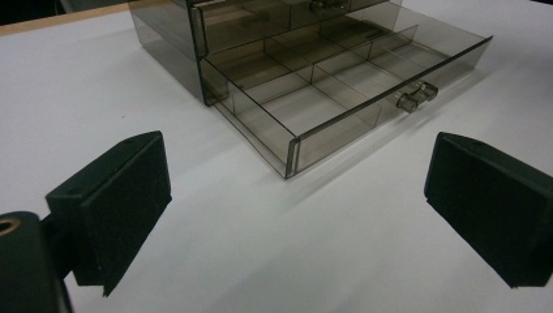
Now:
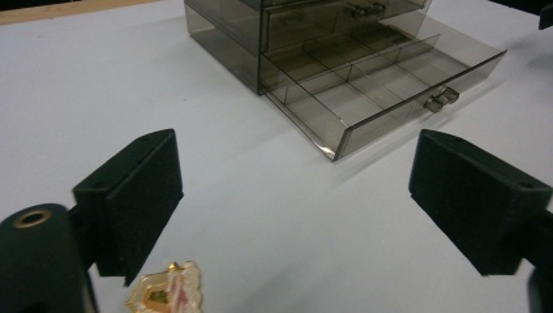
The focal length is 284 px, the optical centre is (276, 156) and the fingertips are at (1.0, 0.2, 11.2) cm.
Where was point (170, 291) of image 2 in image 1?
out of view
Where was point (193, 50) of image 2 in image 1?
[142, 62]
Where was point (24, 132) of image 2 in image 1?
out of view
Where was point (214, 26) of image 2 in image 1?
[160, 35]
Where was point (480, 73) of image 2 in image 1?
[464, 64]
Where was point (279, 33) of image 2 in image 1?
[221, 32]
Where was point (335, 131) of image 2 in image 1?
[283, 143]
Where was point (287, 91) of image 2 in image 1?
[234, 100]
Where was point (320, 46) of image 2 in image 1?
[281, 47]
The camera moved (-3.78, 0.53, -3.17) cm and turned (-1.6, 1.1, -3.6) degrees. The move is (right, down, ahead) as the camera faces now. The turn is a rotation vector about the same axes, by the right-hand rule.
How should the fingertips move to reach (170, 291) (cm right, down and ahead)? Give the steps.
Same point in image 1: out of view, so can't triangulate
Estimated depth ≈ 12.7 cm
Right of the camera = (x - centre x) × depth / focal length = (170 - 276) × 12.7 / 284 = -4.7 cm
Down from the camera = (y - centre y) × depth / focal length = (291 - 156) × 12.7 / 284 = 6.0 cm
From the fingertips = (right, down, depth) - fingertips = (-4.7, 6.0, 12.7) - (1.0, 0.2, 11.2) = (-5.7, 5.8, 1.5) cm
Between the fingers? no
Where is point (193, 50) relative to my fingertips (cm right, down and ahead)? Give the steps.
Same point in image 1: (142, 62)
Lens distortion: small
Without the rotation = (142, 62) rotated by (1.6, -1.1, 3.6) degrees = (140, 44)
Disparity in x = 140 - 193 = -53 px
Pixels from centre = 140 - 276 = -136 px
Depth = (focal length × move right - pixels from centre × move ahead) / disparity = (284 × (-3.78) - (-136) × (-3.17)) / (-53) = (-1073.52 - 431.12) / (-53) = -1504.64 / (-53) = 28.4 cm
Right of the camera = (x - centre x) × depth / focal length = (193 - 276) × 28.4 / 284 = -8.3 cm
Down from the camera = (y - centre y) × depth / focal length = (50 - 156) × 28.4 / 284 = -10.6 cm
From the fingertips = (right, down, depth) - fingertips = (-8.3, -10.6, 28.4) - (1.0, 0.2, 11.2) = (-9.3, -10.8, 17.2) cm
Between the fingers? no
